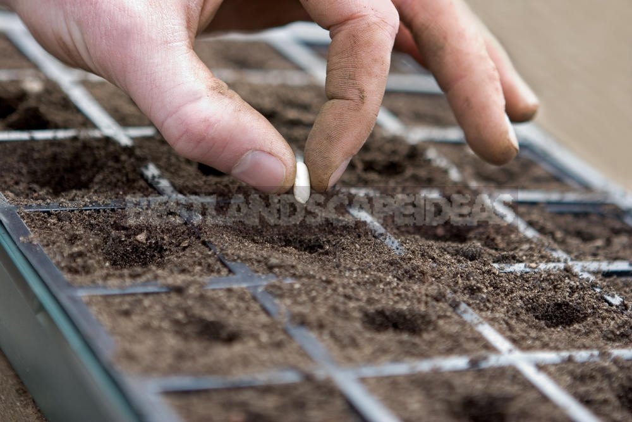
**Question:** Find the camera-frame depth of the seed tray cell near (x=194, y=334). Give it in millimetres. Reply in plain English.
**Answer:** The seed tray cell near (x=194, y=334) is at a depth of 267 millimeters.

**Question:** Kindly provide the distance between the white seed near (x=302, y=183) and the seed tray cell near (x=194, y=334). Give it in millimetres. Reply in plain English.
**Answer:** The real-world distance between the white seed near (x=302, y=183) and the seed tray cell near (x=194, y=334) is approximately 76 millimeters.

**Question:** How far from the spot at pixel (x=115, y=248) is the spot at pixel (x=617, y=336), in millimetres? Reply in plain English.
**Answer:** The distance of the spot at pixel (x=617, y=336) from the spot at pixel (x=115, y=248) is about 142 millimeters.

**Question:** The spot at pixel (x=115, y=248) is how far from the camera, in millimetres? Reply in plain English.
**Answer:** Measured from the camera, the spot at pixel (x=115, y=248) is 313 millimeters away.

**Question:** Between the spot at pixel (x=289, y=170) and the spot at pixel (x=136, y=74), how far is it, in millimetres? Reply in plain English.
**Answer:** The distance from the spot at pixel (x=136, y=74) to the spot at pixel (x=289, y=170) is 50 millimeters.

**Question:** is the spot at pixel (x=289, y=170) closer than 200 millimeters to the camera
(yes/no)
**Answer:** no

